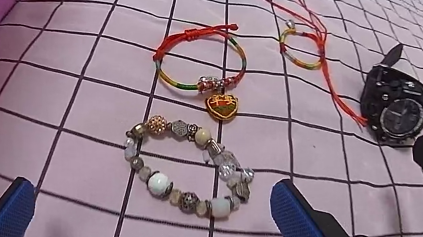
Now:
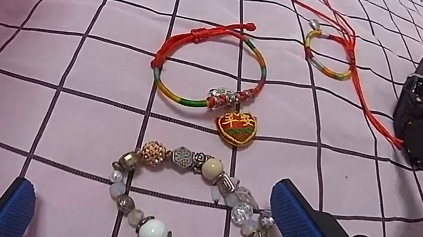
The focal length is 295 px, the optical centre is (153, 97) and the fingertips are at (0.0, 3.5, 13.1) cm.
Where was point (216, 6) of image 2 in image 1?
[206, 10]
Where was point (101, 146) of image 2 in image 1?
[115, 120]
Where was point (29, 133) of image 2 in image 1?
[58, 111]
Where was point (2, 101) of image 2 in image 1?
[35, 88]
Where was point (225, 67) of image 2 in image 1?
[212, 59]
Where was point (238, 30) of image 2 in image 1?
[224, 30]
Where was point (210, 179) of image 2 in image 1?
[201, 144]
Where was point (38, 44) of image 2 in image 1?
[59, 43]
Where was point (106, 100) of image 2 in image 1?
[119, 85]
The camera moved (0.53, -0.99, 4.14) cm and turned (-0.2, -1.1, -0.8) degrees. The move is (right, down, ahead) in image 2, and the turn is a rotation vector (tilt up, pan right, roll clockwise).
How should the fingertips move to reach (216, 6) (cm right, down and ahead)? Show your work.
Match in image 1: (206, 10)
Lens distortion: small
With the camera's turn undone = (206, 10) rotated by (0.2, 1.1, 0.8) degrees = (213, 9)
Disparity in x = 213 - 216 = -3 px, too small to triangulate
Depth by eye ≈ 20.3 cm
Right of the camera ≈ 4.6 cm
Down from the camera ≈ -6.6 cm
Offset = (right, down, depth) - fingertips = (4.6, -6.6, 20.3) - (0.0, 3.5, 13.1) = (4.6, -10.1, 7.2) cm
Would closing now pinch that exact spot? no
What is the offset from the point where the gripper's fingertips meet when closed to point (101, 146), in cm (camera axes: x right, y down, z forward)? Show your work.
Match in image 1: (115, 120)
Lens distortion: small
With the camera's turn undone = (115, 120) rotated by (0.2, 1.1, 0.8) degrees = (120, 118)
Disparity in y = 118 - 146 = -28 px
Pixels from centre = 118 - 97 = 21 px
Depth = (focal length · move down - pixels from centre · move ahead) / disparity = (295 · (-0.99) - 21 · 4.14) / (-28) = (-292.05 - 86.94) / (-28) = -378.99 / (-28) = 13.5 cm
Right of the camera = (x - centre x) · depth / focal length = (101 - 153) · 13.5 / 295 = -2.4 cm
Down from the camera = (y - centre y) · depth / focal length = (146 - 97) · 13.5 / 295 = 2.2 cm
Offset = (right, down, depth) - fingertips = (-2.4, 2.2, 13.5) - (0.0, 3.5, 13.1) = (-2.4, -1.3, 0.4) cm
Would closing now pinch that exact spot? maybe
